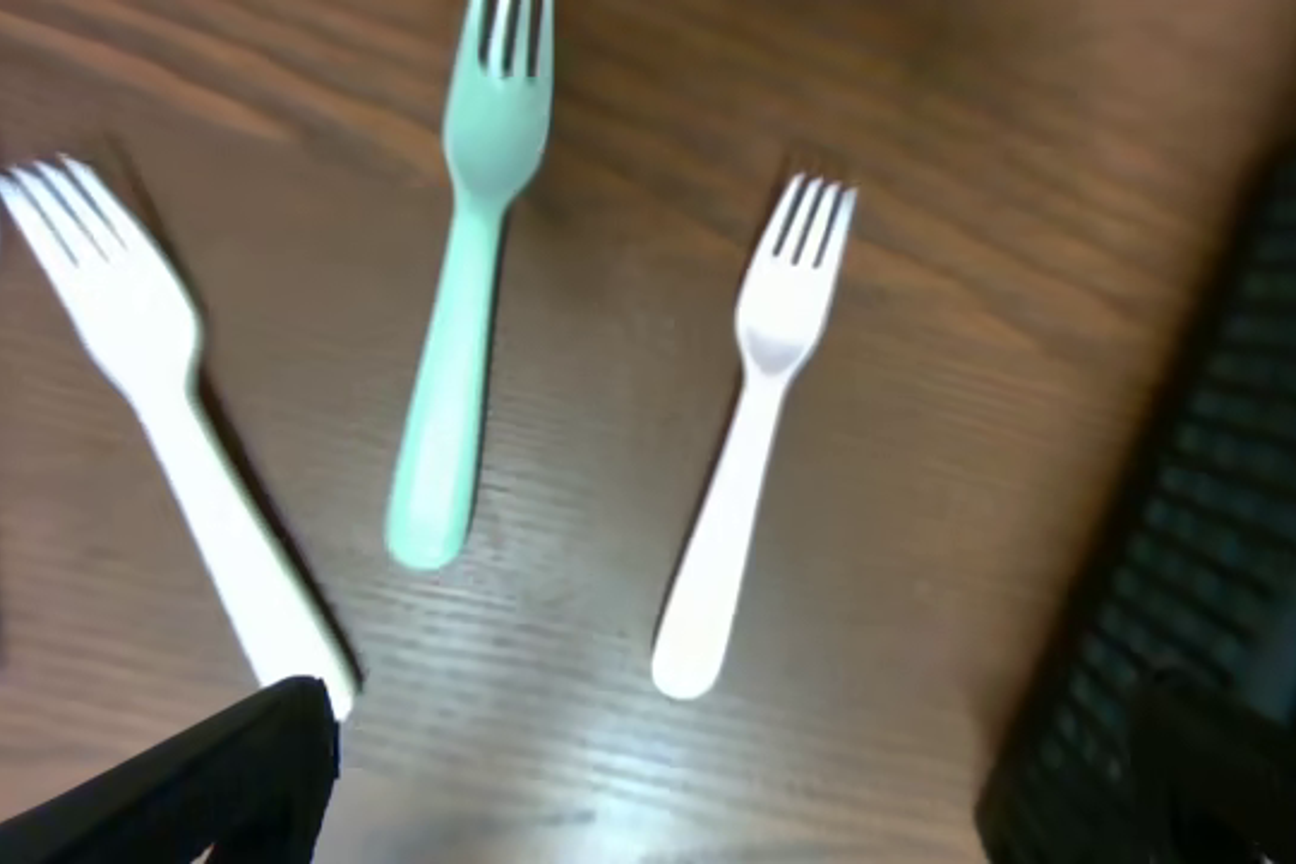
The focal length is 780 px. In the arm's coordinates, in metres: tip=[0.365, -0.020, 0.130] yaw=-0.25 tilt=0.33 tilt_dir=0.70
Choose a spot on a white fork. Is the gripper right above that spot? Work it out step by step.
White fork: pixel (752, 433)
Going straight down, the gripper lands at: (656, 456)
Gap right in the image ≈ 0.028 m
Gap up in the image ≈ 0.006 m
Image right, in the arm's axes = (cos(yaw), sin(yaw)) = (cos(-0.25), sin(-0.25)) = (0.969, -0.247)
Image up, in the arm's axes = (-sin(yaw), cos(yaw)) = (0.247, 0.969)
Move = gap right · image right + gap up · image up = 0.028 · (0.969, -0.247) + 0.006 · (0.247, 0.969) = (0.029, -0.001) m
New position = tip + move = (0.365, -0.020) + (0.029, -0.001) = (0.394, -0.021) m
Distance to move = √(0.029² + (-0.001)²) = 0.029 m
Lined up (within 0.02 m)? 0.029 ≥ 0.02, so no
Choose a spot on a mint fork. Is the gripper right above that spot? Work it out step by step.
Mint fork: pixel (459, 313)
Going straight down, the gripper lands at: (656, 456)
Gap right in the image ≈ -0.052 m
Gap up in the image ≈ 0.042 m
Image right, in the arm's axes = (cos(yaw), sin(yaw)) = (cos(-0.25), sin(-0.25)) = (0.969, -0.247)
Image up, in the arm's axes = (-sin(yaw), cos(yaw)) = (0.247, 0.969)
Move = gap right · image right + gap up · image up = -0.052 · (0.969, -0.247) + 0.042 · (0.247, 0.969) = (-0.040, 0.054) m
New position = tip + move = (0.365, -0.020) + (-0.040, 0.054) = (0.325, 0.034) m
Distance to move = √((-0.040)² + 0.054²) = 0.067 m
Lined up (within 0.02 m)? 0.067 ≥ 0.02, so no
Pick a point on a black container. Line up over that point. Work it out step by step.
Black container: pixel (1278, 481)
Going straight down, the gripper lands at: (656, 456)
Gap right in the image ≈ 0.159 m
Gap up in the image ≈ 0.000 m
Image right, in the arm's axes = (cos(yaw), sin(yaw)) = (cos(-0.25), sin(-0.25)) = (0.969, -0.247)
Image up, in the arm's axes = (-sin(yaw), cos(yaw)) = (0.247, 0.969)
Move = gap right · image right + gap up · image up = 0.159 · (0.969, -0.247) + 0.000 · (0.247, 0.969) = (0.154, -0.039) m
New position = tip + move = (0.365, -0.020) + (0.154, -0.039) = (0.519, -0.059) m
Distance to move = √(0.154² + (-0.039)²) = 0.159 m
Lined up before moving (within 0.02 m)? 0.159 ≥ 0.02, so no
